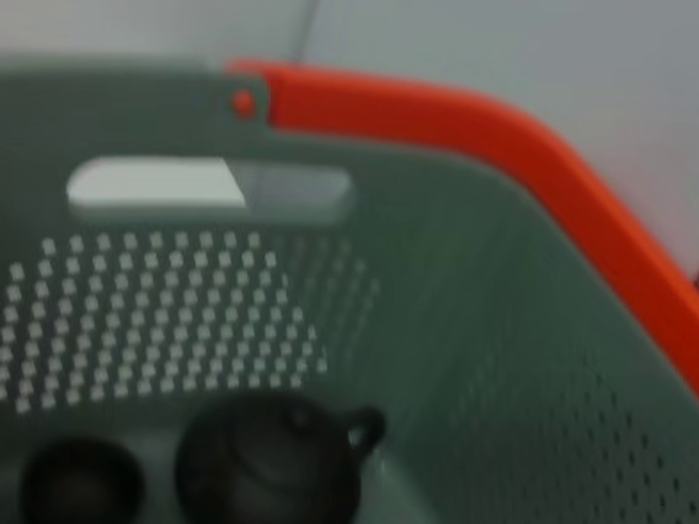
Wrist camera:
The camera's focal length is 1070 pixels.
The spot at pixel column 463, row 480 and the spot at pixel column 655, row 182: which one is nearer to the camera? -> spot at pixel column 655, row 182
Along the viewing direction, how far away is the spot at pixel column 143, row 505 in centimetres? Number only. -> 46.5
ok so the spot at pixel column 150, row 173 and the teapot seen at column 273, row 487, which one is further away from the camera in this shot -> spot at pixel column 150, row 173
What's the distance between the teapot seen at column 273, row 487 and the spot at pixel column 463, row 480 in centimetres? Number only. -> 10.0
